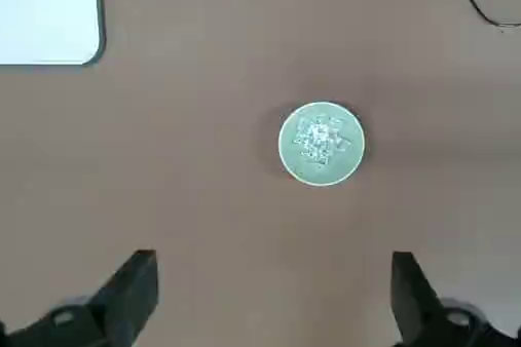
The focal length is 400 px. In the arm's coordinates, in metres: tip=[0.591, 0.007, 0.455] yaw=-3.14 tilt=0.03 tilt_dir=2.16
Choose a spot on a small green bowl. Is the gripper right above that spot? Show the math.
Small green bowl: at (322, 136)
Going straight down, the gripper lands at: (292, 119)
Error right in the picture ≈ 0.042 m
Error up in the picture ≈ -0.022 m
Picture right, in the arm's axes = (cos(yaw), sin(yaw)) = (cos(-3.14), sin(-3.14)) = (-1.000, -0.002)
Picture up, in the arm's axes = (-sin(yaw), cos(yaw)) = (0.002, -1.000)
Move = error right · picture right + error up · picture up = 0.042 · (-1.000, -0.002) + (-0.022) · (0.002, -1.000) = (-0.042, 0.022) m
Target = tip + move = (0.591, 0.007) + (-0.042, 0.022) = (0.549, 0.029) m
Distance to move = √((-0.042)² + 0.022²) = 0.047 m
Lined up (within 0.02 m)? 0.047 ≥ 0.02, so no
